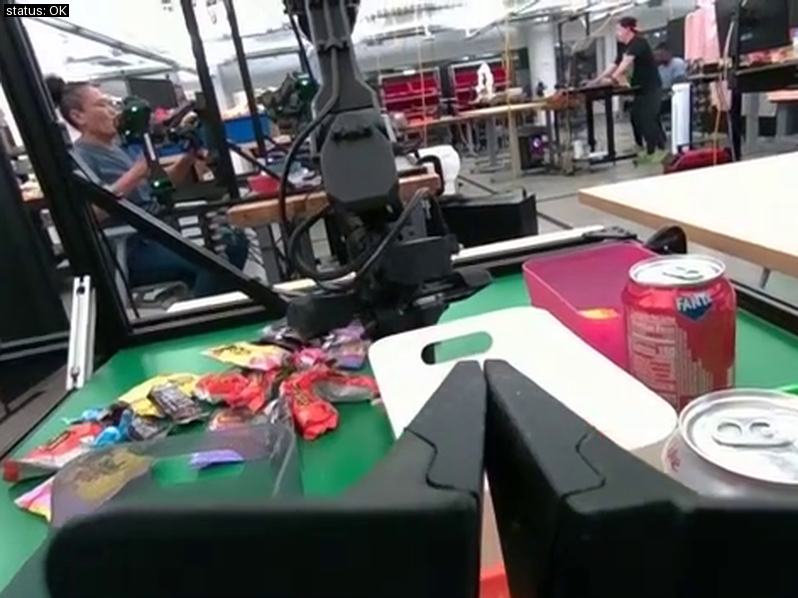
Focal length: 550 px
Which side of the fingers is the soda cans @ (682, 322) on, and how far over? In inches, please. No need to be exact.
5 inches right.
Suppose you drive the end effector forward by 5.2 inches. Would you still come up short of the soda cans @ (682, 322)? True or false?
True.
